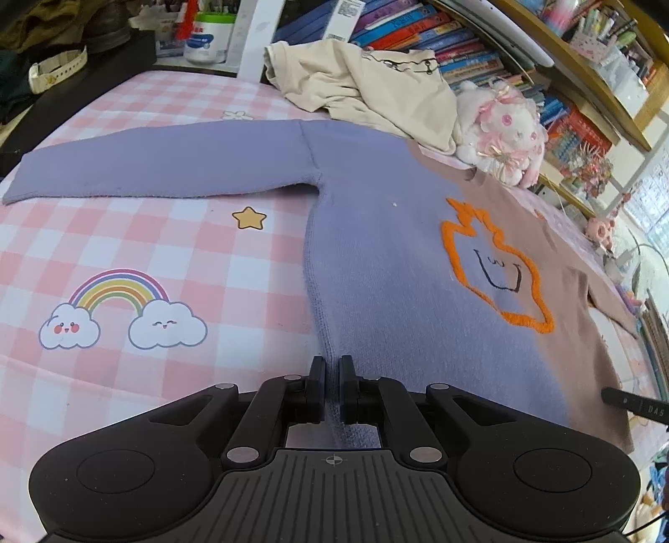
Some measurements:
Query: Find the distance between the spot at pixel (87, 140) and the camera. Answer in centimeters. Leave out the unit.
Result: 21.1
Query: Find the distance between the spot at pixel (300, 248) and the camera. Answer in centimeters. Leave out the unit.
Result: 22.0
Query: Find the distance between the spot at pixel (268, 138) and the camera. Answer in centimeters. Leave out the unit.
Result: 28.8
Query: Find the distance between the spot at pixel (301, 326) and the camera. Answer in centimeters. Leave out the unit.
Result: 18.2
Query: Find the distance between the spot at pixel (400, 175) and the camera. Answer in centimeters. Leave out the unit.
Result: 32.1
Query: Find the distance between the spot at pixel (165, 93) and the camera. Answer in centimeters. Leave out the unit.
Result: 31.2
